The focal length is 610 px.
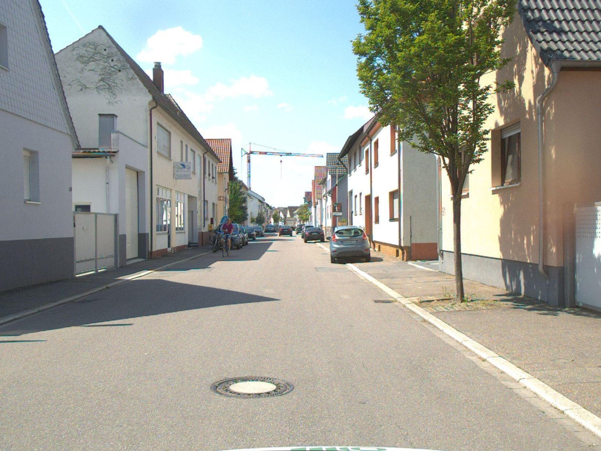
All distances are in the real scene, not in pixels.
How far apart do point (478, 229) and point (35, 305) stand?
1031cm

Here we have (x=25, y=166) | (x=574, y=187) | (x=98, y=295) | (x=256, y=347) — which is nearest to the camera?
(x=256, y=347)

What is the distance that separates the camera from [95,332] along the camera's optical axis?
29.3 ft

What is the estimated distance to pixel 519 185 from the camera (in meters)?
12.4

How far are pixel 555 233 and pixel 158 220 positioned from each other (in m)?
22.2

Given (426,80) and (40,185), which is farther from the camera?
(40,185)

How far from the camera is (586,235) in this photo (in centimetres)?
1043

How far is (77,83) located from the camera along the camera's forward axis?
27408 mm

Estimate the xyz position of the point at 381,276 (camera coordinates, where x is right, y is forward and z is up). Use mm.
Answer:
(2436, 18151, -1450)

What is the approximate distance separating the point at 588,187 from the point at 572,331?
136 inches

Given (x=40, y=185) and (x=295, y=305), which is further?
(x=40, y=185)

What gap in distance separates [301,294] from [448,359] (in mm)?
6750

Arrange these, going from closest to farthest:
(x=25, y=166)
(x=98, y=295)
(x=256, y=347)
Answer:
(x=256, y=347) → (x=98, y=295) → (x=25, y=166)

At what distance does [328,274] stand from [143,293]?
6912 millimetres

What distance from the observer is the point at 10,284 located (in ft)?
46.4

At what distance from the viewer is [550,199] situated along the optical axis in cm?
1111

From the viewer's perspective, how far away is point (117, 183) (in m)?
22.5

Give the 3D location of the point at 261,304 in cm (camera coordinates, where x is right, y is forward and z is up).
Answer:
(-74, 1179, -146)

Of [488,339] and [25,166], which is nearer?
[488,339]

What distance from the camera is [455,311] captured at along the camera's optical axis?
10.6m

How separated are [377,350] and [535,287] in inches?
220

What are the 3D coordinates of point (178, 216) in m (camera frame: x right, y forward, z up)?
(-7.09, 35.22, 0.48)

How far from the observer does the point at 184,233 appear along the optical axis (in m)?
37.5
